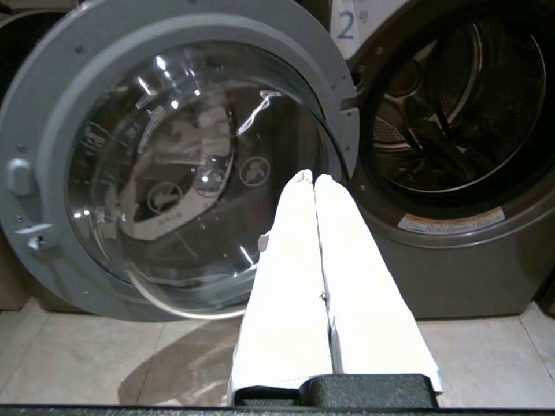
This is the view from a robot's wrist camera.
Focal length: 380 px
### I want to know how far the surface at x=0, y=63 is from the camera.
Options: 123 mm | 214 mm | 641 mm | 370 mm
641 mm

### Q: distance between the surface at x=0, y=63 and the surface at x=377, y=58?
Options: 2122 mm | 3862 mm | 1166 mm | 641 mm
641 mm

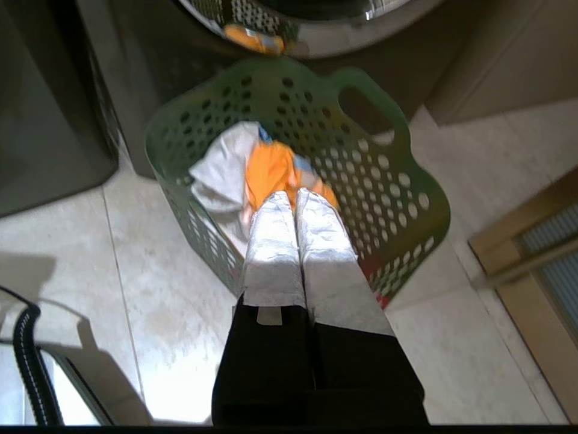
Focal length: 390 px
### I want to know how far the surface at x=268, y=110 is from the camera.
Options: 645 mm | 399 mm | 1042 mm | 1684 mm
645 mm

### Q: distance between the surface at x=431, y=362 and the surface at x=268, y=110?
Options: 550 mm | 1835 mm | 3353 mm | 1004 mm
550 mm

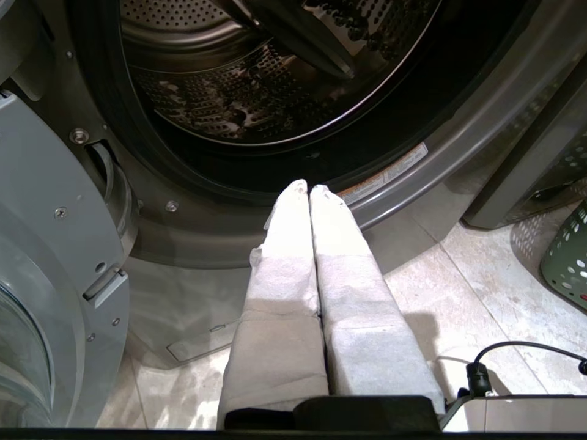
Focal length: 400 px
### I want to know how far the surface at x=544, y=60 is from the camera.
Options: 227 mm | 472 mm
472 mm

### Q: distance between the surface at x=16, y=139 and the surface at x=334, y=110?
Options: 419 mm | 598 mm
419 mm

